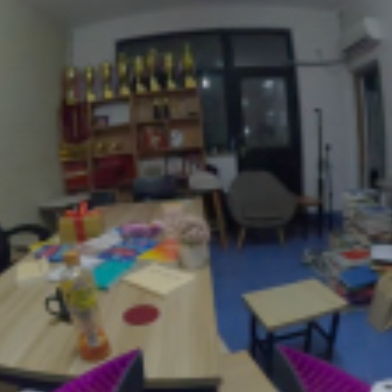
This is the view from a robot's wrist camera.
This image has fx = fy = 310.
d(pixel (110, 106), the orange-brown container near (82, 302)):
12 feet
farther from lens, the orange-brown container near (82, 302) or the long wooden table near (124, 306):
The long wooden table
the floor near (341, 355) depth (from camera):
5 feet
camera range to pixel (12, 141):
9 feet
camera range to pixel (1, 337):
2 feet
